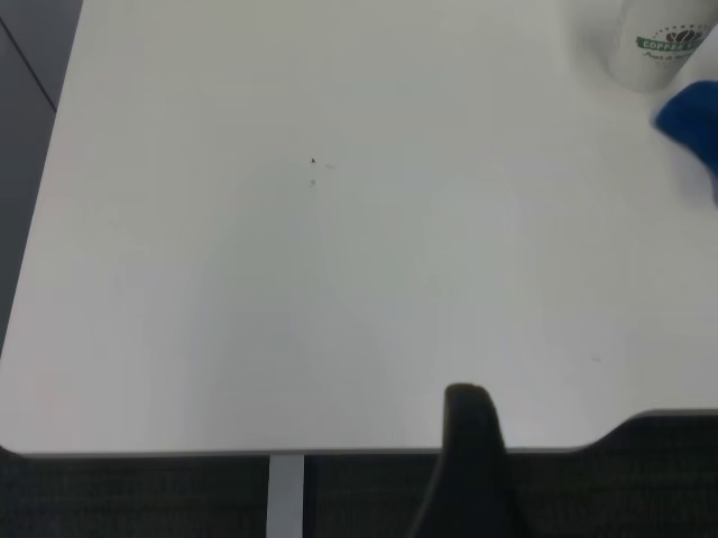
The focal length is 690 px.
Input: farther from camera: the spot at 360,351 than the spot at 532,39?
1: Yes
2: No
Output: 2
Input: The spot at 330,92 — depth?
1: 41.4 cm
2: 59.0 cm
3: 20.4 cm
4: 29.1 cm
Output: 2
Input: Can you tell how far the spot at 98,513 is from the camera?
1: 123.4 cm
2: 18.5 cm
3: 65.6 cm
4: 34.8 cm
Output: 1
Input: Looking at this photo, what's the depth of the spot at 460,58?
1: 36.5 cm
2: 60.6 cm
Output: 2
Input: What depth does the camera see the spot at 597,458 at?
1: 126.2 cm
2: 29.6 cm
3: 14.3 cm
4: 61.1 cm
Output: 1
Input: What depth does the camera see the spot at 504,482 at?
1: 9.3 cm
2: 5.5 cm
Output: 1
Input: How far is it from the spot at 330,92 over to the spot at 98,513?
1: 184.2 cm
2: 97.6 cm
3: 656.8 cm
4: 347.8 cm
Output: 2
